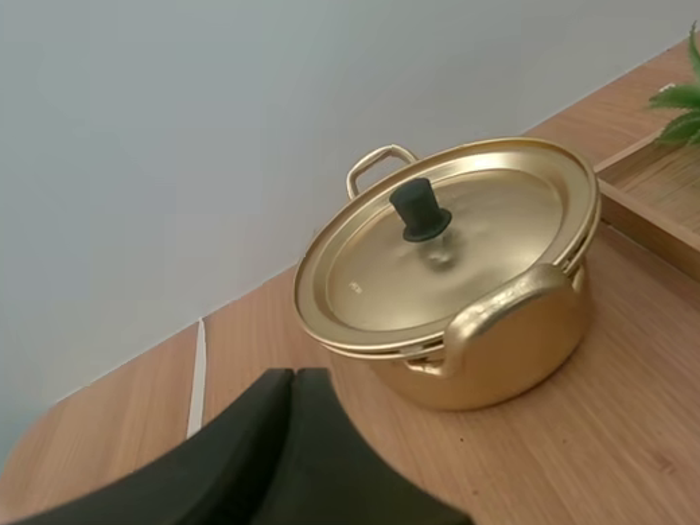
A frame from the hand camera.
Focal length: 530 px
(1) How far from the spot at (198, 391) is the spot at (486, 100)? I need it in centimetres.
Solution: 35.1
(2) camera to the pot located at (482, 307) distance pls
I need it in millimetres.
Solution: 187
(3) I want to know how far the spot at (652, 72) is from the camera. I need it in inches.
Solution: 17.9
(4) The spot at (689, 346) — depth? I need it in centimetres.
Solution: 23.7
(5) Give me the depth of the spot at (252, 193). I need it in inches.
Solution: 18.5
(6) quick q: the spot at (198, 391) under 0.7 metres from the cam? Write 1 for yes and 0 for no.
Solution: 1
